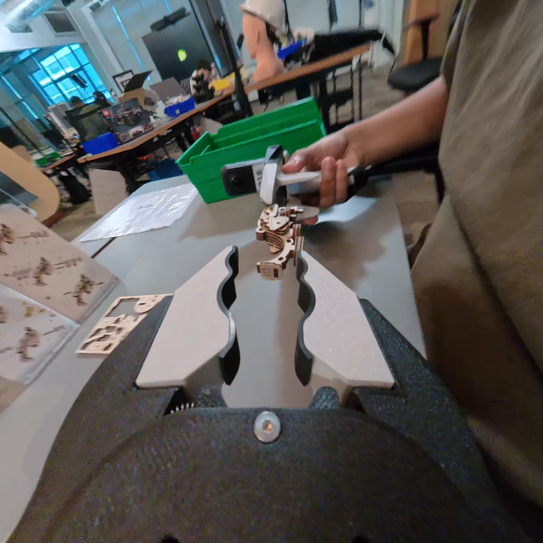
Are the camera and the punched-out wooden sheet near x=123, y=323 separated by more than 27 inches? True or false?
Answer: False
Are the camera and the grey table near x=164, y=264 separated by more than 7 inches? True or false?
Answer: True
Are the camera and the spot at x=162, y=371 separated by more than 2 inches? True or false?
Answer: True
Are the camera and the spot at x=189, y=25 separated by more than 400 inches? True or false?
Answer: False
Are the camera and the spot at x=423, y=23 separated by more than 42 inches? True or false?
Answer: True
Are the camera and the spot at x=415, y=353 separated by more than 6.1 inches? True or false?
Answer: False
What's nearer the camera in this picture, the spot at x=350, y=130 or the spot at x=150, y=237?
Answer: The spot at x=350, y=130
